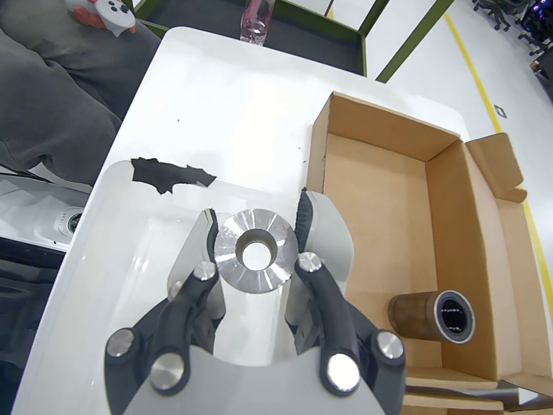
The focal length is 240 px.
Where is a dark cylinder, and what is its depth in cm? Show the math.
Location: (420, 308)
Endpoints: (431, 291), (431, 339)
Size in pixels = 339 - 291 = 48 px
Real size ≈ 4.8 cm
Distance = focal length × real size / size in pixels = 240 × 4.8 / 48 = 24.0 cm
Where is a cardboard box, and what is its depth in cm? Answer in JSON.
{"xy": [431, 209], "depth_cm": 35.5}
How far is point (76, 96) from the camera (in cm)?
38.4
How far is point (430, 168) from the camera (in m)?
0.38
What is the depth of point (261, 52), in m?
0.41
